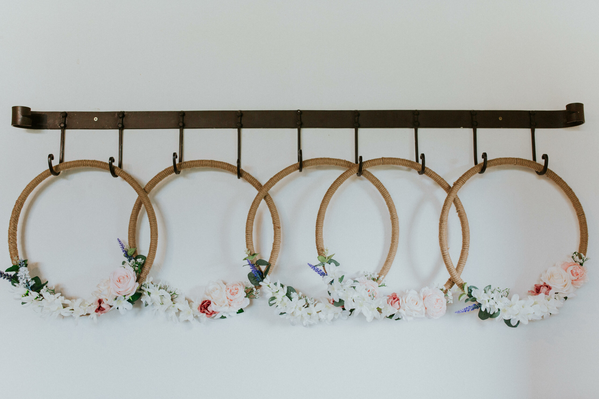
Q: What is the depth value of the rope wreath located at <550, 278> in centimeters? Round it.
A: ~81 cm
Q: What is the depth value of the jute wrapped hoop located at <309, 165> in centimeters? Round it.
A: ~81 cm
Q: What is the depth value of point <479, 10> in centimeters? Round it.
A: ~87 cm
